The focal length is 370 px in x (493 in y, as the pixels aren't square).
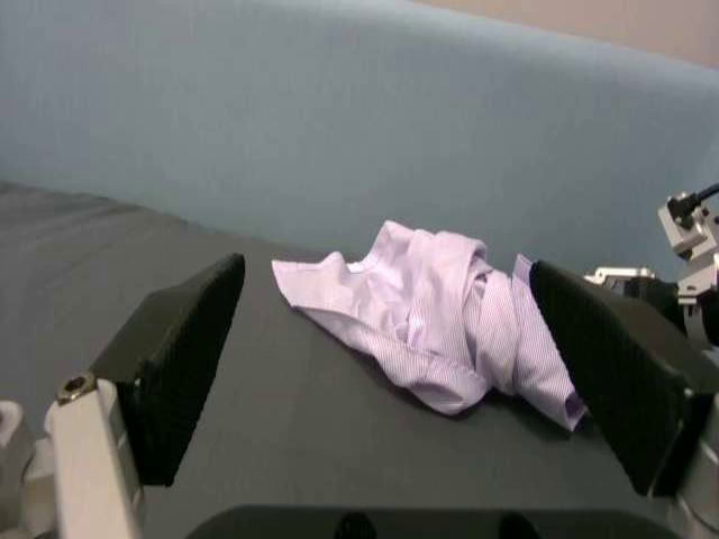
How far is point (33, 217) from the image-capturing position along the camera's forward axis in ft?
1.896

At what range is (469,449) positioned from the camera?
1.232 feet

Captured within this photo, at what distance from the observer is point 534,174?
0.678 metres

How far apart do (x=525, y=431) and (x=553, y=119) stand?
0.451m

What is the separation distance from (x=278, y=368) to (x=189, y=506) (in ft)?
0.470

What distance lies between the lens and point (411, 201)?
0.703m

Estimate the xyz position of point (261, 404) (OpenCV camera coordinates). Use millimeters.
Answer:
(-97, 103, 379)

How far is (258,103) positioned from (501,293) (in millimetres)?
500

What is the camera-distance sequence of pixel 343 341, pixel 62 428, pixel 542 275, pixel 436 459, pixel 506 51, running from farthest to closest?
pixel 506 51 → pixel 343 341 → pixel 436 459 → pixel 542 275 → pixel 62 428

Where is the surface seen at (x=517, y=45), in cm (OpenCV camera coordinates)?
(28.3, -29.6, 63.6)

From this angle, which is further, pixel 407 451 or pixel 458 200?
pixel 458 200

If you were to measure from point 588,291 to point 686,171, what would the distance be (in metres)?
0.787

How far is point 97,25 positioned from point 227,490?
0.689 m

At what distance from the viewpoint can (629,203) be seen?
2.229 feet

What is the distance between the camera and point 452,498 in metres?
0.334

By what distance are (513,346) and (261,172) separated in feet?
1.685

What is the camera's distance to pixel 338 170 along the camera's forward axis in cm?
69.6

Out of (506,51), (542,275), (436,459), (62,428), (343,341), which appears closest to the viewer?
(62,428)

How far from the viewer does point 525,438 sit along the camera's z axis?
0.397 metres

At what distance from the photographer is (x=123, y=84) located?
68.3cm

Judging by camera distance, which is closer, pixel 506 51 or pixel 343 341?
pixel 343 341

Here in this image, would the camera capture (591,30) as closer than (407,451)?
No

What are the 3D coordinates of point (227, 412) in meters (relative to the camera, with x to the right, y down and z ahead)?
(-0.128, 0.106, 0.367)
